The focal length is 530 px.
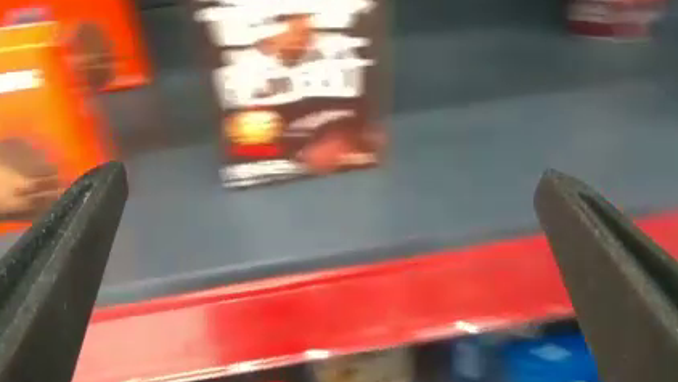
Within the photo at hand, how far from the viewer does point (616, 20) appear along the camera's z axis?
44.3 centimetres

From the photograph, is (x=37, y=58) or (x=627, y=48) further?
(x=627, y=48)

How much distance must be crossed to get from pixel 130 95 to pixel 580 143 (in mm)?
293

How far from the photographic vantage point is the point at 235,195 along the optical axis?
0.842 feet

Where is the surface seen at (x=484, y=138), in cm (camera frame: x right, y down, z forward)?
(8.0, -2.9, 30.3)

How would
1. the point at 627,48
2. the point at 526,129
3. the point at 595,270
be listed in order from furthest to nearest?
the point at 627,48 > the point at 526,129 > the point at 595,270

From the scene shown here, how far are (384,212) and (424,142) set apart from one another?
0.073m

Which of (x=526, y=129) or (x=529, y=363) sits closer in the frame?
(x=526, y=129)

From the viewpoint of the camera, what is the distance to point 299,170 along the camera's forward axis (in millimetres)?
266

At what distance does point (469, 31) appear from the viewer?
47.6 cm

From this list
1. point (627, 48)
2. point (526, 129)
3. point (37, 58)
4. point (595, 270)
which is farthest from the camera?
point (627, 48)

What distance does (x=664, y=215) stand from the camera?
0.246 m

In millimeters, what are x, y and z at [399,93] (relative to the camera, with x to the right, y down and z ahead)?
(39, -65, 357)

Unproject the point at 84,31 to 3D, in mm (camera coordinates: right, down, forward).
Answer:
(-185, -116, 363)

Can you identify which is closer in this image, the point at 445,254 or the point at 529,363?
the point at 445,254

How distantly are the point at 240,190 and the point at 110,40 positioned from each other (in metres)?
0.197

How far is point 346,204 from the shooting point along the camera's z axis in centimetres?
24.9

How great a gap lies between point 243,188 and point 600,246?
0.183 m

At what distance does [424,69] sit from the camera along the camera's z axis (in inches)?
15.61

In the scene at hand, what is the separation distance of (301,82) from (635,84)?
24.7 cm

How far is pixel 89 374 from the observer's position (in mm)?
198

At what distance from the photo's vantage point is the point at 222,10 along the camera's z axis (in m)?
0.222
